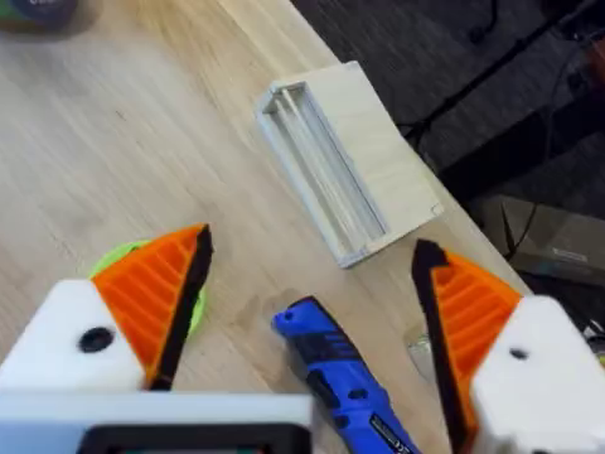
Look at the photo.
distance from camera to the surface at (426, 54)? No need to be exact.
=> I'd estimate 80 inches.
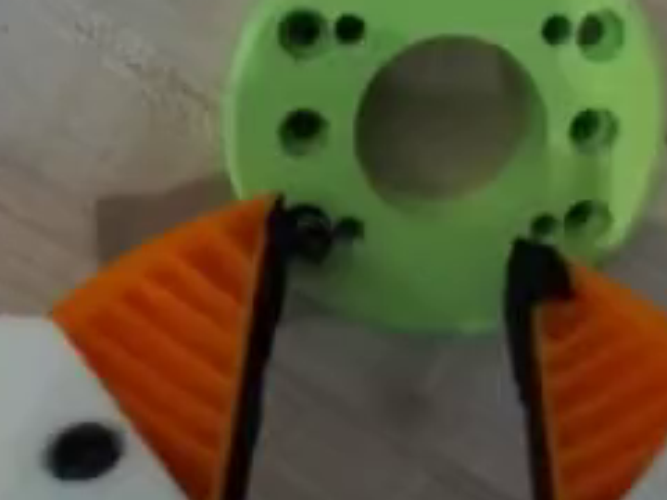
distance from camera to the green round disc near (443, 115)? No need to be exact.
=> I'd estimate 8 inches.
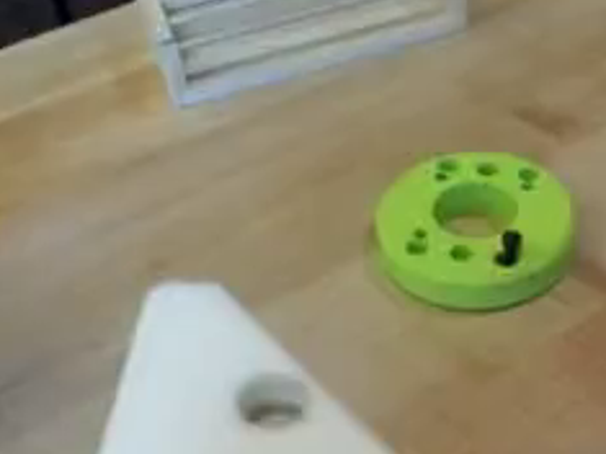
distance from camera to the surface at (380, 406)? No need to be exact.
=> I'd estimate 14 inches.
